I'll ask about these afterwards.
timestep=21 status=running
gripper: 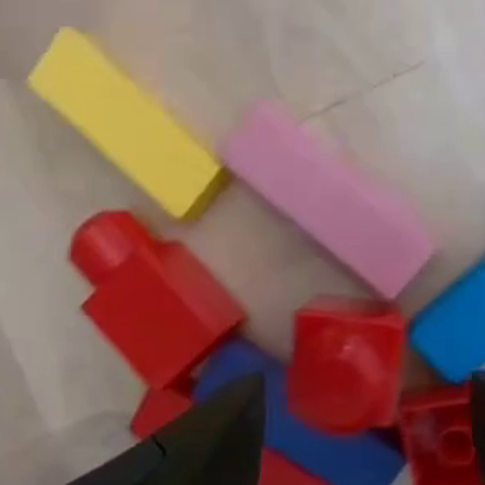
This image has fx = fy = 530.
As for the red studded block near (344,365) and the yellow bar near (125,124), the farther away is the yellow bar.
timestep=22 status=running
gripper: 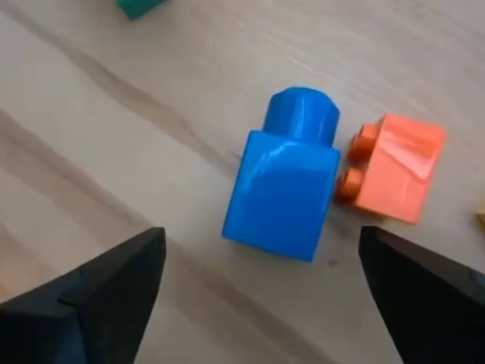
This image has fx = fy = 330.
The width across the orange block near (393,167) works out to 0.03 metres.
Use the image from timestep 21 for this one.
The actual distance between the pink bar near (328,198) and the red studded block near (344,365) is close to 0.06 metres.
